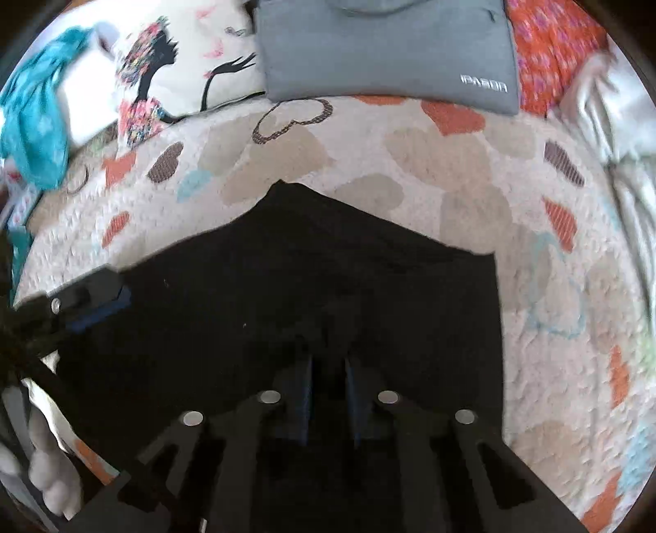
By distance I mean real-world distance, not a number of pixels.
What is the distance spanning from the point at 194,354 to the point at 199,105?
0.39 m

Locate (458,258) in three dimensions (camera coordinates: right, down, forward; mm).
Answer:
(93, -16, 157)

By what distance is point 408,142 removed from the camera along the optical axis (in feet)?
0.71

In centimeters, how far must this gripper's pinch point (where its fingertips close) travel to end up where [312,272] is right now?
5.5

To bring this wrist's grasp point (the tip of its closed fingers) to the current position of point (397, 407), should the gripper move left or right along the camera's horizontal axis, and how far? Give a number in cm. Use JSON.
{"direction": "right", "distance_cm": 2.3}

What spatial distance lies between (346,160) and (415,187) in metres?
0.07

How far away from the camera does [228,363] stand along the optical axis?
0.485 ft

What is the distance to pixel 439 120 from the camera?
0.756ft

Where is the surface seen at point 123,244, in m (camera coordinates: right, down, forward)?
(-0.259, -0.048, 0.246)

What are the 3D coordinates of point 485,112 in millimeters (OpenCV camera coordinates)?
(220, -232, 232)

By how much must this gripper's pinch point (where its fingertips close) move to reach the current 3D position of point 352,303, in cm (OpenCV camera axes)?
(1.6, -2.4, 2.2)

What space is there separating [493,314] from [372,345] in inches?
3.40

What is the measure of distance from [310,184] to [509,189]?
7.60 inches

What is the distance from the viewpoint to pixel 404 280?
15.3 centimetres

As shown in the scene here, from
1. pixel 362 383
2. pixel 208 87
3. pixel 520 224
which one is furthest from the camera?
pixel 208 87

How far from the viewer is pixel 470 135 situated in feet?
0.71

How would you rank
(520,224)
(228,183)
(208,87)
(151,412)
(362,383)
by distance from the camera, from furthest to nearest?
(208,87)
(228,183)
(520,224)
(151,412)
(362,383)

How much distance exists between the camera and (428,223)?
0.18m

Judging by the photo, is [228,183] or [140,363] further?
[228,183]

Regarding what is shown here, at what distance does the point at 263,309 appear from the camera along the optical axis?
0.520 ft

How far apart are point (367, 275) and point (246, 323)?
84 millimetres

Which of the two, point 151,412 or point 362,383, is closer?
point 362,383

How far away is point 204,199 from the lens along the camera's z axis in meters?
0.24

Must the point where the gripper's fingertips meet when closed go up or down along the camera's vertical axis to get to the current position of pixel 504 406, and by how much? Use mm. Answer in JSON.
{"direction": "down", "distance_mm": 43}

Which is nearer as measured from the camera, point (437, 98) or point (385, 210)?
point (385, 210)

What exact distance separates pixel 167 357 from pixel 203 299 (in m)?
0.05

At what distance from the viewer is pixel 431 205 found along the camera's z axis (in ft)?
0.60
